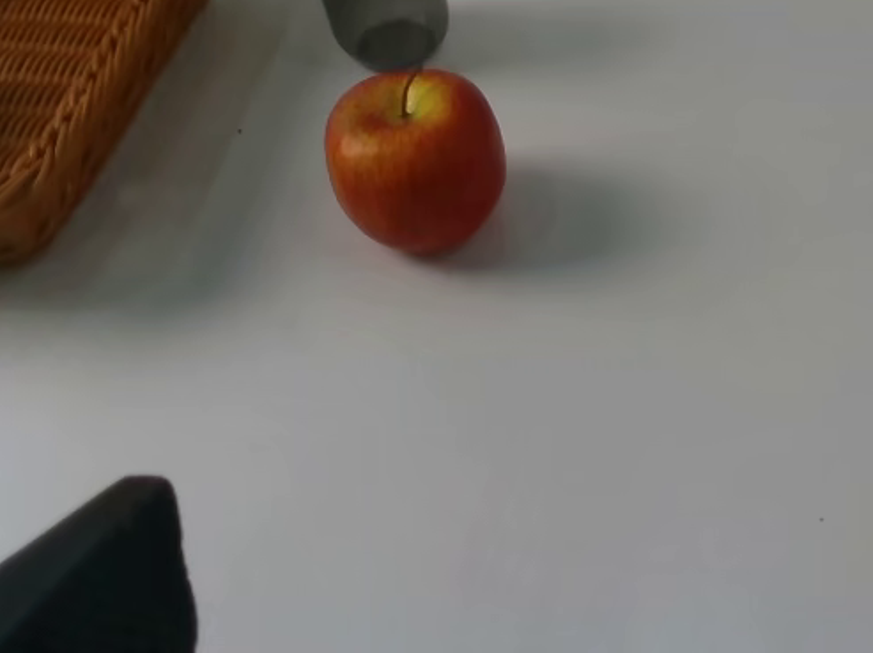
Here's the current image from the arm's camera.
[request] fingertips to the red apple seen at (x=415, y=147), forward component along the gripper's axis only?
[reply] ~331 mm
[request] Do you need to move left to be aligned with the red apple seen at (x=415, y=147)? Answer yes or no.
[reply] yes
